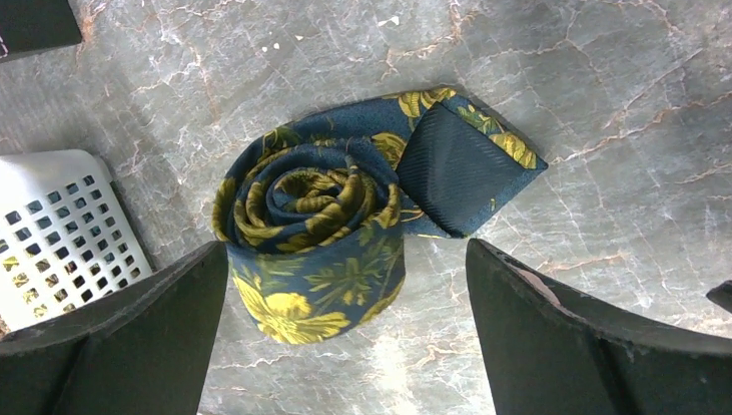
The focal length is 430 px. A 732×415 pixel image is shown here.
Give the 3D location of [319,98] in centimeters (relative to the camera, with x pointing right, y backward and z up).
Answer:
(-2.2, -20.6, 5.2)

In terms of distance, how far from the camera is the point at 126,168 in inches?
11.43

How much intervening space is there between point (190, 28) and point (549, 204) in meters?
0.194

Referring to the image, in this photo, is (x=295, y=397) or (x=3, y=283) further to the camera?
(x=295, y=397)

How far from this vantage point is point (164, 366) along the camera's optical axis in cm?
9.7

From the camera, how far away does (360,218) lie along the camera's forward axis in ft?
0.534

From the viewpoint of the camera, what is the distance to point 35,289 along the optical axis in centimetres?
23.3

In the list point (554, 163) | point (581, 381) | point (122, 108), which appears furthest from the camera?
point (122, 108)

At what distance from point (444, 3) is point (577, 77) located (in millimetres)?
57

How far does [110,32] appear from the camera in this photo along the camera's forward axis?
241mm

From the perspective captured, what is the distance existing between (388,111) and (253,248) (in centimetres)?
8.1

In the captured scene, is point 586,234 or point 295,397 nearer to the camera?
point 586,234

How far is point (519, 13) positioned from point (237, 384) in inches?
13.33

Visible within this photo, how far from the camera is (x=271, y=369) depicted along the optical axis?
328 millimetres

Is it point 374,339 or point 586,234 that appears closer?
point 586,234

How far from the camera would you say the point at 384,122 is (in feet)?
0.623

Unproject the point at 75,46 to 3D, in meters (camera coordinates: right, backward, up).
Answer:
(-0.181, -0.258, 0.100)

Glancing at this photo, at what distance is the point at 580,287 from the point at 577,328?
132 millimetres

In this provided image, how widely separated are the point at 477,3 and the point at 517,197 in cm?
8.1

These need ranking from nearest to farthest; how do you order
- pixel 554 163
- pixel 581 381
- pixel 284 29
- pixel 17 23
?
pixel 581 381 → pixel 554 163 → pixel 284 29 → pixel 17 23

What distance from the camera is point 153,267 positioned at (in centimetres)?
33.1

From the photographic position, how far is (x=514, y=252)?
0.202m

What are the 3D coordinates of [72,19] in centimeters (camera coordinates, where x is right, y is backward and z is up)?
(-17.4, -24.6, 11.2)
